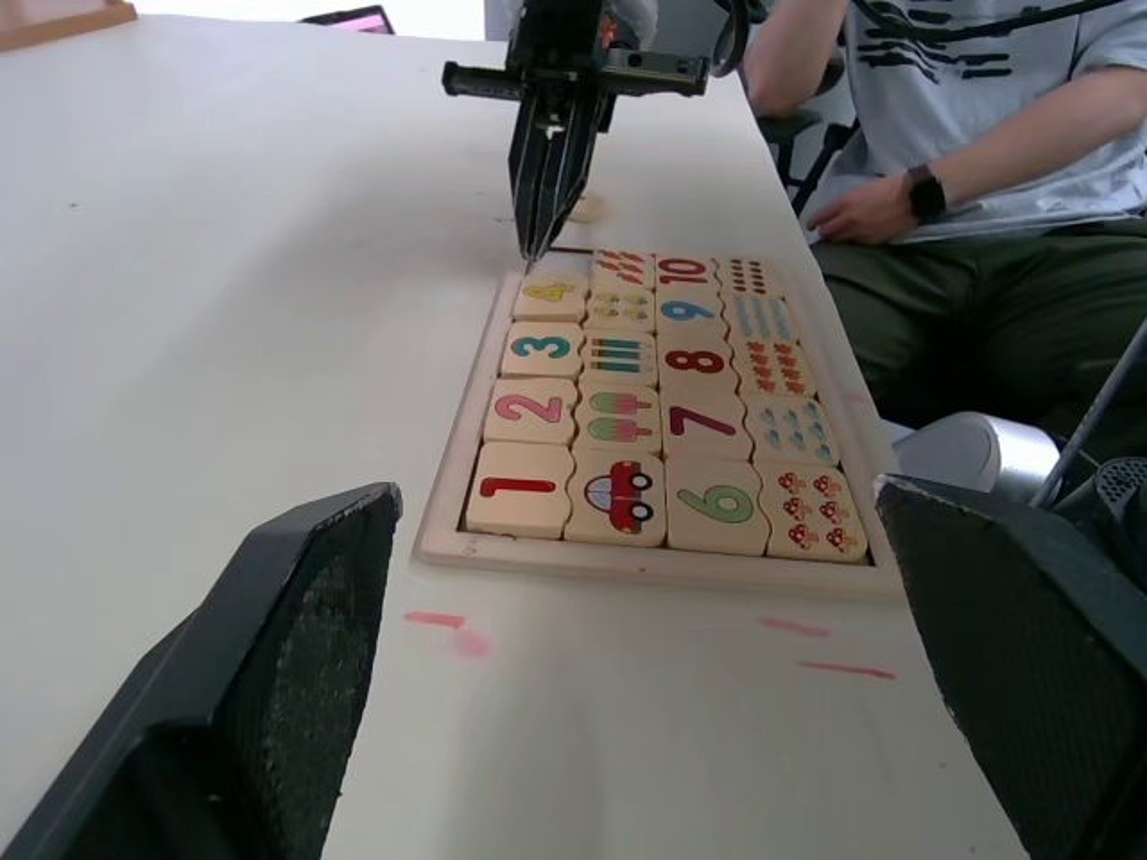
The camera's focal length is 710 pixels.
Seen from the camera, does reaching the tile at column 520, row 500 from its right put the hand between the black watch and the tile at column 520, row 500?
Yes.

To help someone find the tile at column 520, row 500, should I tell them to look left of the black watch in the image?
Yes.

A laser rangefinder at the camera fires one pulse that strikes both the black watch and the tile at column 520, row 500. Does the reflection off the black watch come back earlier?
No.

